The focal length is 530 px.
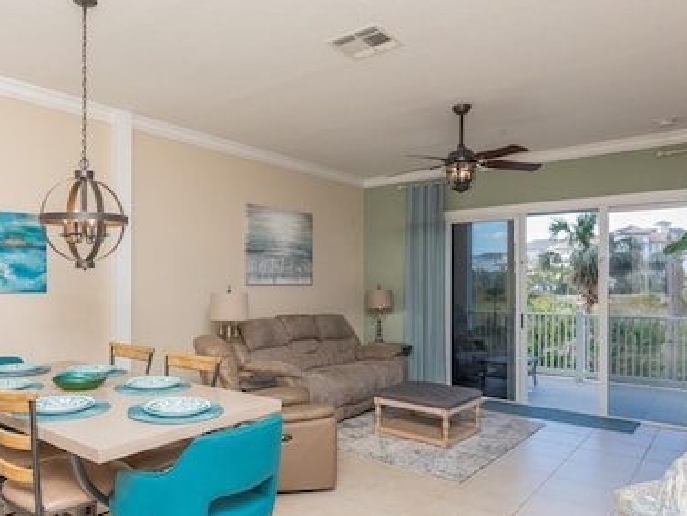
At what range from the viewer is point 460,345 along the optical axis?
674 cm

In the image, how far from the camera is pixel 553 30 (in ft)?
10.6

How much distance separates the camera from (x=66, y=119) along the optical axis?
3830 mm

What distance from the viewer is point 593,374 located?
6.75 metres

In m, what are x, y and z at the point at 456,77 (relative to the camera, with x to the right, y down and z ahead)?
(0.73, -1.22, 3.87)

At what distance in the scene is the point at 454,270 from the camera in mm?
6757

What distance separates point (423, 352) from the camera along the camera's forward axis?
6.67 m

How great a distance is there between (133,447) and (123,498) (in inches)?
8.7

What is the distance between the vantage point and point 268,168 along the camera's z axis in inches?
231

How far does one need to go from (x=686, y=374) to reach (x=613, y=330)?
0.71 m

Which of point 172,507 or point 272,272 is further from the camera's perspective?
point 272,272

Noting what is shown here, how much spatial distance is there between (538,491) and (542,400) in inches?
113

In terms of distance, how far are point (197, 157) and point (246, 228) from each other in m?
0.93

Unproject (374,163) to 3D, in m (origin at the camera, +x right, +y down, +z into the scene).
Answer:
(0.32, -1.10, 6.44)

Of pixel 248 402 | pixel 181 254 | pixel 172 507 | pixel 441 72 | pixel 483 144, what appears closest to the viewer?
pixel 172 507

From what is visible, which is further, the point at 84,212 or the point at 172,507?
the point at 84,212

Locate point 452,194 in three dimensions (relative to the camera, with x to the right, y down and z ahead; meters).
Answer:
(1.25, -0.75, 6.73)

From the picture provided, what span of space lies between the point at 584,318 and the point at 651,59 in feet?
11.2

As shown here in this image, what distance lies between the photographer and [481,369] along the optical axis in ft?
21.7

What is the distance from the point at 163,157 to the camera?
15.2 feet

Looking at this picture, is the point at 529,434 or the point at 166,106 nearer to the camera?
the point at 166,106

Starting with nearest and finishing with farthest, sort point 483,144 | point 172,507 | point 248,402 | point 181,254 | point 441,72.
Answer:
point 172,507 < point 248,402 < point 441,72 < point 181,254 < point 483,144

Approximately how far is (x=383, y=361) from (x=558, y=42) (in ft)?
11.8
